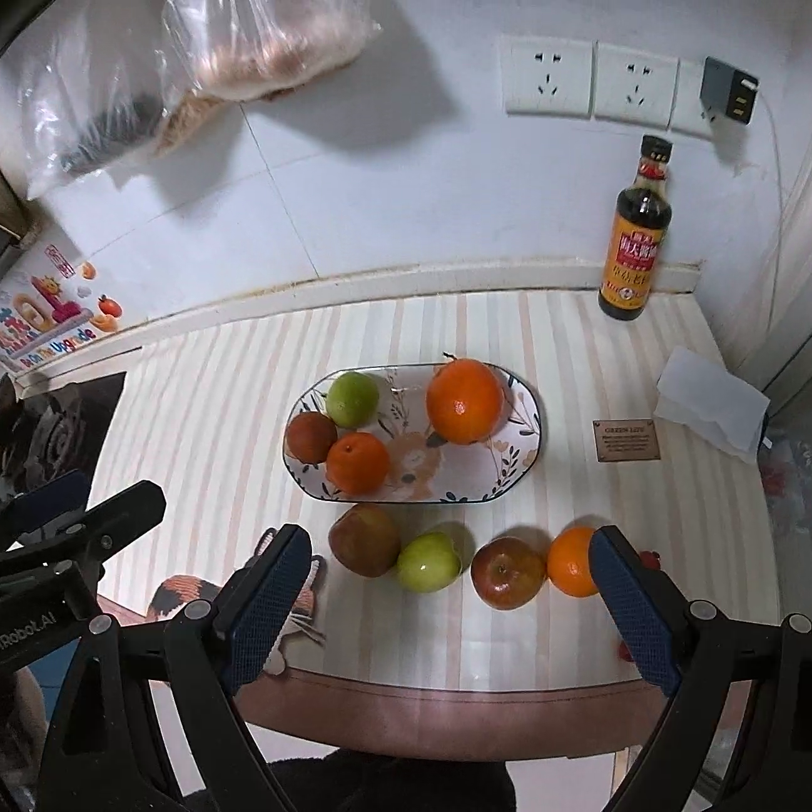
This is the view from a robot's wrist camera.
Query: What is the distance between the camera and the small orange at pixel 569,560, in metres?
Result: 0.298 metres from the camera.
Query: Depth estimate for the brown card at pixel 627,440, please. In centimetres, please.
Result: I'd estimate 38.5 centimetres.
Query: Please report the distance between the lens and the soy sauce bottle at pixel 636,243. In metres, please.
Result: Roughly 0.349 metres from the viewpoint.
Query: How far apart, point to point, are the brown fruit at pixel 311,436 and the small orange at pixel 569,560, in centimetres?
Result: Just about 26.5 centimetres.
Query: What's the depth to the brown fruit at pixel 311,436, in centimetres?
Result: Depth: 36.7 centimetres.
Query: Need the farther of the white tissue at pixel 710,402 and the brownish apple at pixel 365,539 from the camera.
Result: It would be the white tissue.
